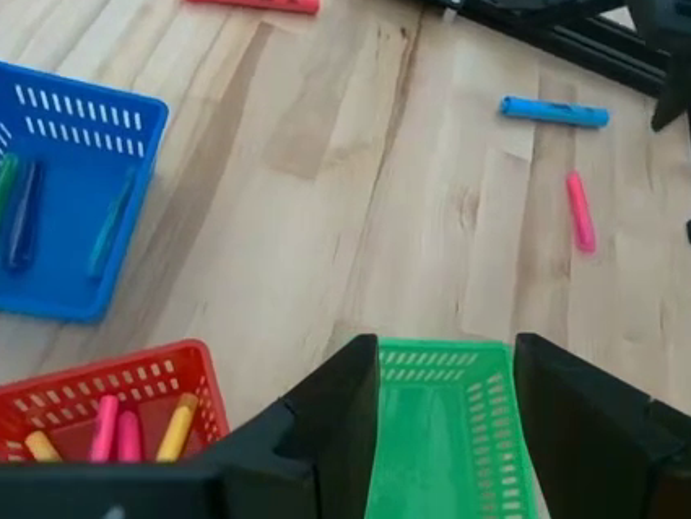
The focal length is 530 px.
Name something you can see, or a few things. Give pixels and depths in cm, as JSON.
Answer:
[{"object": "blue basket", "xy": [18, 184], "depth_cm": 37.3}, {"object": "red basket", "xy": [91, 420], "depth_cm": 31.9}]

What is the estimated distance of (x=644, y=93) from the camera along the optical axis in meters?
0.578

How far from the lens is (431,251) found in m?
0.421

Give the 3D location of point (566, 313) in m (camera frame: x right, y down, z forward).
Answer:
(0.185, 0.045, 0.423)

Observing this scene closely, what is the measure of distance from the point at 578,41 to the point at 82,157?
50.4 cm

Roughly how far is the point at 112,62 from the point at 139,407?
274 mm

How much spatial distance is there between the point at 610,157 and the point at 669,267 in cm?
12.8

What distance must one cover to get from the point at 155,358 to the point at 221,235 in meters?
0.121

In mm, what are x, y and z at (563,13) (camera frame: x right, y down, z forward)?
(226, -255, 527)

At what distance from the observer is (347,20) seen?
517mm

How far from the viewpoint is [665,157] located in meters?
0.540

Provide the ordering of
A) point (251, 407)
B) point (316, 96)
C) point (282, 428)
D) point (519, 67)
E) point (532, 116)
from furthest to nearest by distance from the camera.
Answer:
point (519, 67), point (532, 116), point (316, 96), point (251, 407), point (282, 428)

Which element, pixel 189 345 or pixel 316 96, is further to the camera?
pixel 316 96

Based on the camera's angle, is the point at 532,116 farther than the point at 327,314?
Yes

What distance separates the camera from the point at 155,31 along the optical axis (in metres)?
0.460

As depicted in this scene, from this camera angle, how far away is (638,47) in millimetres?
577

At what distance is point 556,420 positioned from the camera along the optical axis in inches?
3.15

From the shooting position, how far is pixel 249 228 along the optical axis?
1.301 feet
